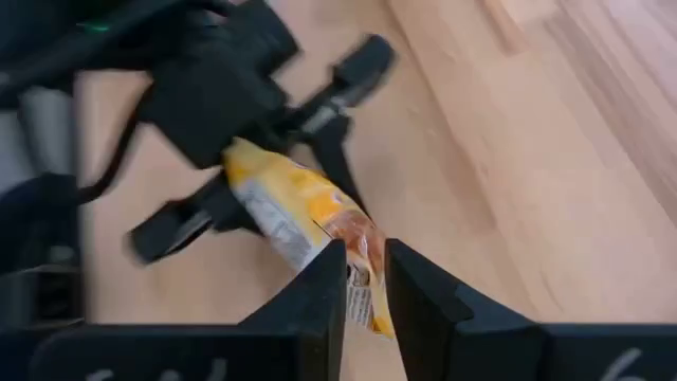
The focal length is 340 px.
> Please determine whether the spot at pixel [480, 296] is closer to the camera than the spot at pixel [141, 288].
yep
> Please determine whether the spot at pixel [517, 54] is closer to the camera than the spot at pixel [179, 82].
nope
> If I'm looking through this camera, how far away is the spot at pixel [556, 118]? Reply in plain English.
It's about 27.2 centimetres away.
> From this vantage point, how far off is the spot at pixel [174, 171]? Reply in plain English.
Its depth is about 31.0 centimetres.
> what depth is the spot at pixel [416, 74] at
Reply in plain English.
30.4 centimetres from the camera.
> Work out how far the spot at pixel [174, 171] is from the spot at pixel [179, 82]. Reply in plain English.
I get 17.6 centimetres.
